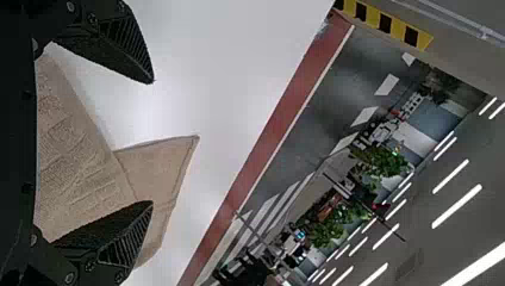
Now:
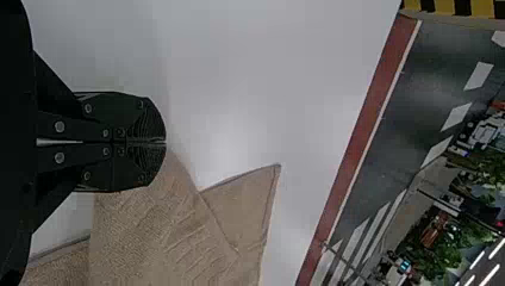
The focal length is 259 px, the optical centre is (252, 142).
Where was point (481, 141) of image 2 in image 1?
[377, 140]
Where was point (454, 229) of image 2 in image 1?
[343, 208]
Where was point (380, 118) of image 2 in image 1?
[304, 106]
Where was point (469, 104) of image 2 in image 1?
[376, 107]
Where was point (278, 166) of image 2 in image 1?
[196, 137]
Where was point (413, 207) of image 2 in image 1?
[317, 188]
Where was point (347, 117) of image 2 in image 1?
[267, 103]
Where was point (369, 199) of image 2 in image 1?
[282, 177]
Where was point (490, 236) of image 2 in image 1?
[366, 215]
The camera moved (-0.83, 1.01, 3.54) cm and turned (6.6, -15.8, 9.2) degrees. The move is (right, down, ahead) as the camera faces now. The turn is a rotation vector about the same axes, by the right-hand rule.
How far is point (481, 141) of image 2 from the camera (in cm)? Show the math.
Same point in image 1: (377, 140)
Lens distortion: small
With the camera's turn undone = (377, 140) rotated by (-6.6, 15.8, -9.2) degrees = (482, 142)
Disparity in x = 482 - 481 = 1 px, too small to triangulate
Depth by eye: about 743.9 cm
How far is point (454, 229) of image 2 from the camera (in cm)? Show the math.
Same point in image 1: (343, 208)
Lens distortion: small
With the camera's turn undone = (343, 208) rotated by (-6.6, 15.8, -9.2) degrees = (455, 229)
Disparity in x = 455 - 454 = 1 px, too small to triangulate
Depth by eye: about 1094.7 cm
